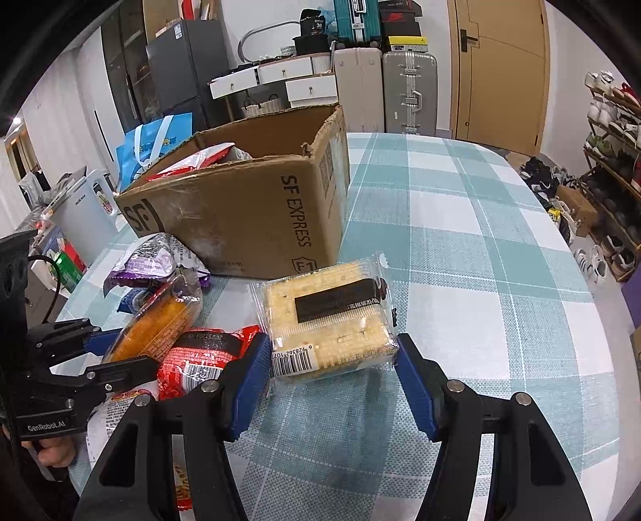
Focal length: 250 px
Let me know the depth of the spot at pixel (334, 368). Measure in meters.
0.112

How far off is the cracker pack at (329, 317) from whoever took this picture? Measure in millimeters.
126

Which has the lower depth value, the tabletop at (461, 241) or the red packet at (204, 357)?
red packet

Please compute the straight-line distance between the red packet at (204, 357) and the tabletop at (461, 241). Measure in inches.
10.1

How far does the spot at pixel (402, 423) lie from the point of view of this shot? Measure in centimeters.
13.1

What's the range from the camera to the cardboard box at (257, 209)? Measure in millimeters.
159

